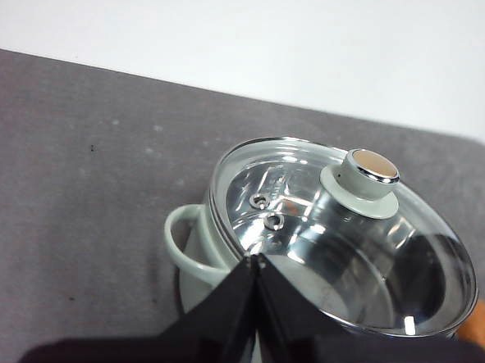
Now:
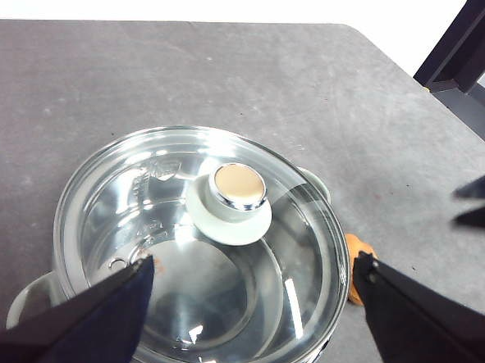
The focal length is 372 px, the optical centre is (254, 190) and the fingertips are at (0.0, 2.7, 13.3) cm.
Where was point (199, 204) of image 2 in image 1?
[333, 182]
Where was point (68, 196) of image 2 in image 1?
[226, 160]
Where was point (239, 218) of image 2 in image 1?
[369, 192]
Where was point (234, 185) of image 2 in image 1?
[369, 163]
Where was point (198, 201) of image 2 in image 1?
[333, 180]
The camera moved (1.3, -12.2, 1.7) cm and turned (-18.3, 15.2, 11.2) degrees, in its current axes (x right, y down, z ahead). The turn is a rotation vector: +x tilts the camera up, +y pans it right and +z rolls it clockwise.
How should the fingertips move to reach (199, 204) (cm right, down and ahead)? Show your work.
In image 1: (333, 182)
Lens distortion: small
With the camera's turn undone = (333, 182) rotated by (18.3, -15.2, -11.2) degrees = (219, 53)
Disparity in y = 53 - 204 = -151 px
Pixels from centre = 53 - 190 = -137 px
Depth = (focal length × move down - pixels from centre × move ahead) / disparity = (372 × (-12.2) - (-137) × 1.7) / (-151) = (-4538.4 - (-232.9)) / (-151) = -4305.5 / (-151) = 28.5 cm
Right of the camera = (x - centre x) × depth / focal length = (199 - 254) × 28.5 / 372 = -4.2 cm
Down from the camera = (y - centre y) × depth / focal length = (204 - 190) × 28.5 / 372 = 1.1 cm
From the fingertips = (right, down, depth) - fingertips = (-4.2, 1.1, 28.5) - (0.0, 2.7, 13.3) = (-4.2, -1.6, 15.2) cm
Would the fingertips close on that exact spot? no
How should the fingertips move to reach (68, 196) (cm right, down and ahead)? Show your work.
In image 1: (226, 160)
Lens distortion: small
With the camera's turn undone = (226, 160) rotated by (18.3, -15.2, -11.2) degrees = (96, 45)
Disparity in y = 45 - 196 = -151 px
Pixels from centre = 45 - 190 = -145 px
Depth = (focal length × move down - pixels from centre × move ahead) / disparity = (372 × (-12.2) - (-145) × 1.7) / (-151) = (-4538.4 - (-246.5)) / (-151) = -4291.9 / (-151) = 28.4 cm
Right of the camera = (x - centre x) × depth / focal length = (68 - 254) × 28.4 / 372 = -14.2 cm
Down from the camera = (y - centre y) × depth / focal length = (196 - 190) × 28.4 / 372 = 0.5 cm
From the fingertips = (right, down, depth) - fingertips = (-14.2, 0.5, 28.4) - (0.0, 2.7, 13.3) = (-14.2, -2.2, 15.1) cm
Would the fingertips close on that exact spot? no
